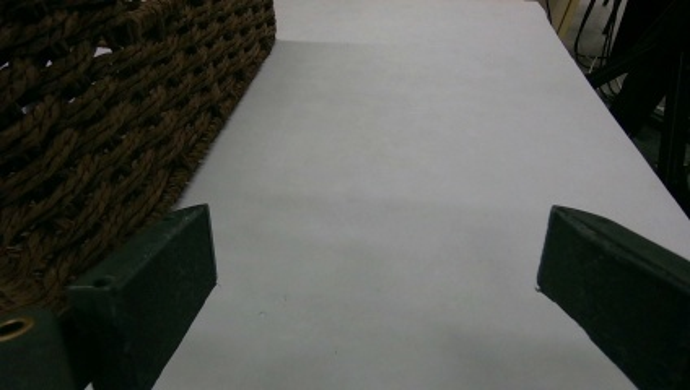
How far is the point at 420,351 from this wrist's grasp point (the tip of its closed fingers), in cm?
6.4

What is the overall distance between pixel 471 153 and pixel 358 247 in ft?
0.349

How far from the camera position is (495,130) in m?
0.246

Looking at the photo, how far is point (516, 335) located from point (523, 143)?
5.50 inches

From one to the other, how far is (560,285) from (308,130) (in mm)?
194

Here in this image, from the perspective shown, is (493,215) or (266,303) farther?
(493,215)

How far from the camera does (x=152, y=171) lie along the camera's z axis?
18.3 centimetres

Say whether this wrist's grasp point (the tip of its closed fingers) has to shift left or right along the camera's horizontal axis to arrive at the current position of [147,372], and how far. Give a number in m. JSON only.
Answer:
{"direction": "left", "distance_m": 0.043}

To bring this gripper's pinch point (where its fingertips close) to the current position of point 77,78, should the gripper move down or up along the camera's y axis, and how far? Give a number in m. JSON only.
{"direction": "up", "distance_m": 0.054}

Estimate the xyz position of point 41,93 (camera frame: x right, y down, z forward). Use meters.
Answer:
(-0.108, -0.037, 0.126)

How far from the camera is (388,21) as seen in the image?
39.3cm

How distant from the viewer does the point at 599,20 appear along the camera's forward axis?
53.22 inches

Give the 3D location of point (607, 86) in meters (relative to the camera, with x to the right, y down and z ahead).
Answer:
(1.039, -0.430, 1.377)

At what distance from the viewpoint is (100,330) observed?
0.180ft

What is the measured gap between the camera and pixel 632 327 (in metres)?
0.067

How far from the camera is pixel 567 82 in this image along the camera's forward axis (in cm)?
29.6

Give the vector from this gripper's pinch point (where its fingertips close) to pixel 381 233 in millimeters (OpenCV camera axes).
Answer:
(11, 11, 71)

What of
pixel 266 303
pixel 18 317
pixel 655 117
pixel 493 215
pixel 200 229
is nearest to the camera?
pixel 18 317

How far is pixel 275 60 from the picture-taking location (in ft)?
1.074

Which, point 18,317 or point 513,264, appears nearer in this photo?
point 18,317

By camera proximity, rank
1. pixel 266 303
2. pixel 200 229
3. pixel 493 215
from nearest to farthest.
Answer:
pixel 200 229 < pixel 266 303 < pixel 493 215

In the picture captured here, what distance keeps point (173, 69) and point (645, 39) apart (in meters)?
1.279

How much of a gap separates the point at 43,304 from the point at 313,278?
0.102 meters

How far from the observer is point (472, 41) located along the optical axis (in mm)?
353

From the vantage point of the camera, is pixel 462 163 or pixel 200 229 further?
pixel 462 163

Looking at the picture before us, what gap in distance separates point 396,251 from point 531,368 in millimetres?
73

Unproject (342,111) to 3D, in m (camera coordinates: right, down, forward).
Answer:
(-0.001, -0.064, 0.266)
